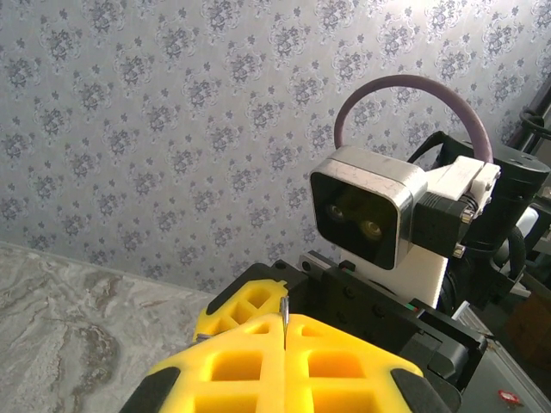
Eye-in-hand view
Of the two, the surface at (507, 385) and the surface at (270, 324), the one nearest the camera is the surface at (270, 324).
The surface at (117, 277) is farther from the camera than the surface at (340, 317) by 45.3 cm.
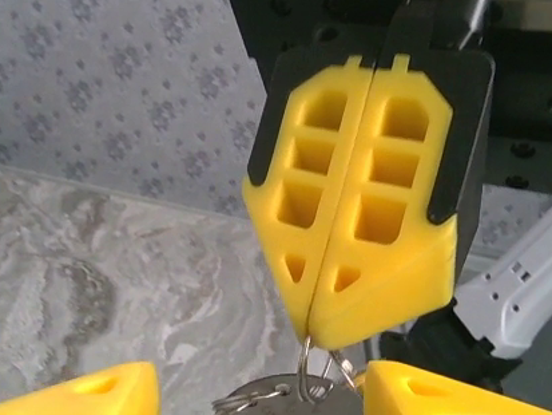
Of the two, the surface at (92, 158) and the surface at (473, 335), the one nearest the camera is the surface at (473, 335).
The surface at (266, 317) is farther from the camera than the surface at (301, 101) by 48.1 cm.
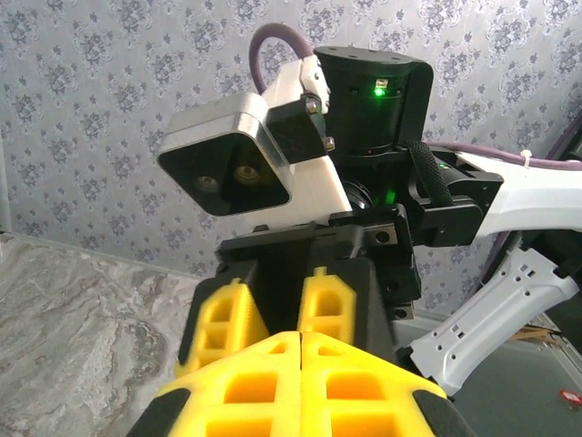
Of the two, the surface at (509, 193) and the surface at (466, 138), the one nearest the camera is the surface at (509, 193).
